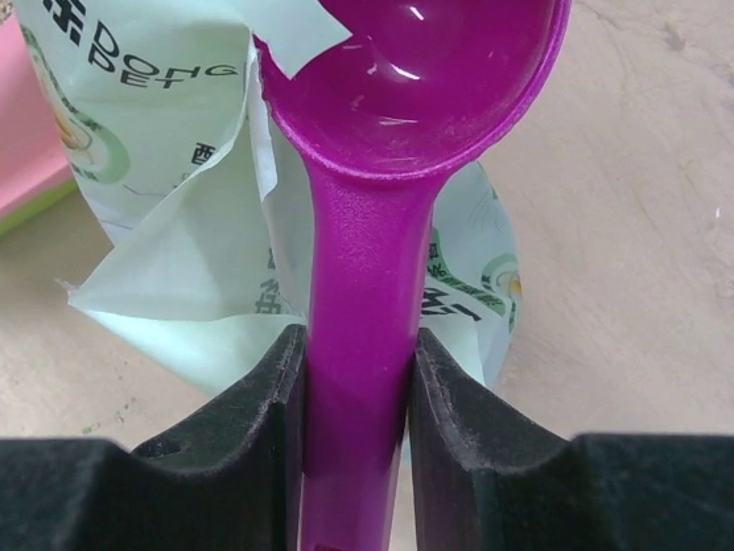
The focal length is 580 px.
### What's the camera's distance to the spot at pixel x=677, y=98, in cm? Roughly is fine.
42

### The spot at pixel x=572, y=29 from the spot at pixel x=677, y=98, distance, in cm? Roughly is fine.
9

### How far back from the lens is the spot at pixel x=683, y=344, in cm? Roughly is fine.
39

### What's the camera's distance to the spot at pixel x=82, y=377, in cm? Roughly is fine.
34

### Tell me the distance between the camera and the spot at pixel x=174, y=136. In cm, please. Roughly is fine.
14

